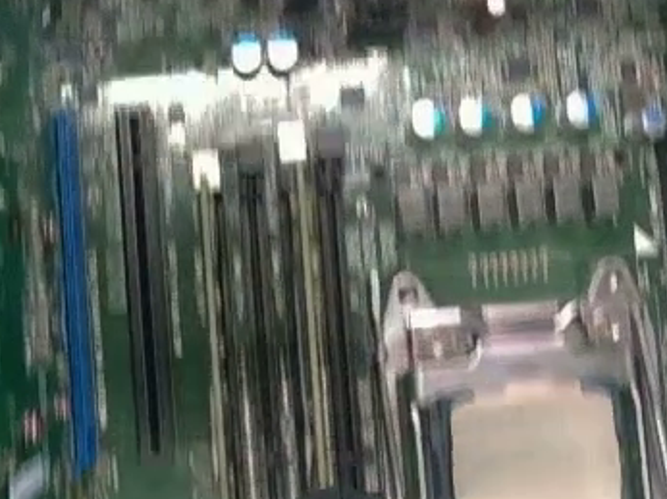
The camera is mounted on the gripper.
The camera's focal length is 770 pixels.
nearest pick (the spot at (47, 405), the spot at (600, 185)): spot at (47, 405)
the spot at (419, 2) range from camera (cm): 21
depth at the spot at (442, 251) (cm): 20
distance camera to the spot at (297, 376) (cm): 20
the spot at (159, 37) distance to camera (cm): 20
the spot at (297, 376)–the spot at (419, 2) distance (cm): 10
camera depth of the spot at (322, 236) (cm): 20
